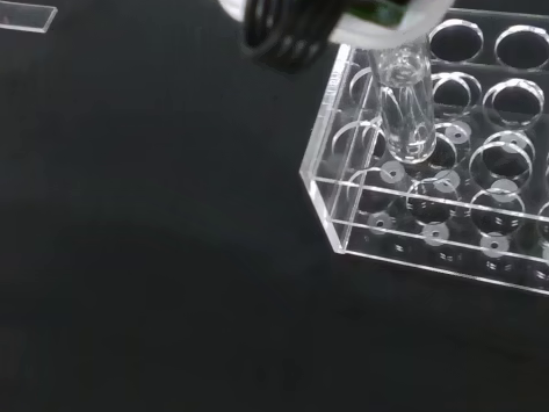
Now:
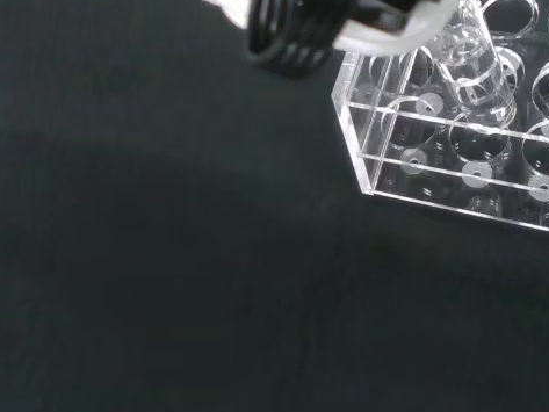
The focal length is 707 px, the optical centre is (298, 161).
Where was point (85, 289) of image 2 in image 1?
[83, 348]
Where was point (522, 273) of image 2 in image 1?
[477, 324]
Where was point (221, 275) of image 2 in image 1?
[207, 332]
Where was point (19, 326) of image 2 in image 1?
[22, 384]
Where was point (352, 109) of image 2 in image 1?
[319, 183]
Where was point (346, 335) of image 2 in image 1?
[321, 385]
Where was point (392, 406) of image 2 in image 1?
out of view
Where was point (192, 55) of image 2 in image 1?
[180, 129]
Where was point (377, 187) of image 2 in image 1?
[348, 247]
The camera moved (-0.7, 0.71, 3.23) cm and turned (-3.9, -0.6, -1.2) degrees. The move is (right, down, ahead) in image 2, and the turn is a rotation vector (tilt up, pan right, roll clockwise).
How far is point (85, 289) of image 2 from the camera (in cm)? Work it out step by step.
In image 1: (83, 348)
Lens distortion: small
Corrected for the turn = (83, 348) rotated by (3.9, 0.6, 1.2) degrees = (91, 292)
Disparity in x = 91 − 85 = 6 px, too small to triangulate
Depth by eye ≈ 28.3 cm
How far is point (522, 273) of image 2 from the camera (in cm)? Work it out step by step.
In image 1: (477, 324)
Lens distortion: small
Corrected for the turn = (477, 324) rotated by (3.9, 0.6, 1.2) degrees = (480, 278)
Disparity in x = 480 − 522 = -42 px
Pixels from centre = 480 − 298 = 182 px
Depth = (focal length × move right − pixels from centre × move ahead) ÷ disparity = (707 × (-0.7) − 182 × 3.23) ÷ (-42) = (-494.9 − 587.86) ÷ (-42) = -1082.76 ÷ (-42) = 25.8 cm
